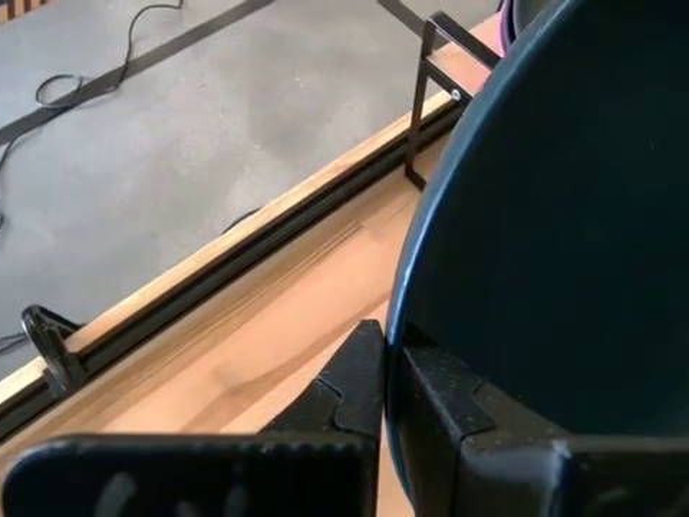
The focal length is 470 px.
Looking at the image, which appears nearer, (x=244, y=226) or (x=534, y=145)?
(x=534, y=145)

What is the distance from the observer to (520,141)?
0.108 metres

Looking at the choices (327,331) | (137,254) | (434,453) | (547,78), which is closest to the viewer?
(434,453)

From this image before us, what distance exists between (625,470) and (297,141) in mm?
1571

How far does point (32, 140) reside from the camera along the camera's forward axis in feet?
5.105

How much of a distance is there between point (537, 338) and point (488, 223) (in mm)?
44

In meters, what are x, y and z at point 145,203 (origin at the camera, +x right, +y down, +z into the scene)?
(-0.618, -0.172, 1.448)

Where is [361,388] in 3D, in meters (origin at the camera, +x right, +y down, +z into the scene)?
(0.003, 0.020, 0.071)

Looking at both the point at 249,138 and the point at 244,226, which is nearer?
the point at 244,226

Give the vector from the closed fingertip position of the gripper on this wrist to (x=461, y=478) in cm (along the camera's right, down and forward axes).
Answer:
(0.4, 0.8, -5.0)

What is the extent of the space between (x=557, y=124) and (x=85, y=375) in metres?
0.368

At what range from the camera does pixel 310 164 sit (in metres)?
1.502

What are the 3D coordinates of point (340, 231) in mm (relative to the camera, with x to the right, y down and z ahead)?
(-3, -24, 428)

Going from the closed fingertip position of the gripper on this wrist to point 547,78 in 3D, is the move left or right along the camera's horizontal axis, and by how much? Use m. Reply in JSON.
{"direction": "right", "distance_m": 0.034}

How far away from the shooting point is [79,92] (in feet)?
5.388

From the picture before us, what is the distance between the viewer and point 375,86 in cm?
164.3

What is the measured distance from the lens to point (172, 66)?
1.693 metres

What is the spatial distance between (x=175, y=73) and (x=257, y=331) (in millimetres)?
1575

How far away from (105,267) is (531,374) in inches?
56.37

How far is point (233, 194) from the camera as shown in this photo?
4.783 ft

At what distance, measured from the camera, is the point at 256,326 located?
39.0 cm

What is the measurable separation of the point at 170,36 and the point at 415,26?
36.83 inches

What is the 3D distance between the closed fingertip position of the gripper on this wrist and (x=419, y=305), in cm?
1.1

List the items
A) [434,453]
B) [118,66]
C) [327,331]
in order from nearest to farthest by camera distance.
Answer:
[434,453] < [327,331] < [118,66]

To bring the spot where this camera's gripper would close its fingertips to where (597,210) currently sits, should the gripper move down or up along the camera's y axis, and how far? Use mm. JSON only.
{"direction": "up", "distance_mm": 33}

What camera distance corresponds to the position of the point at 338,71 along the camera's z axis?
5.504ft

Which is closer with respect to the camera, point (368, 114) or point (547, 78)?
point (547, 78)
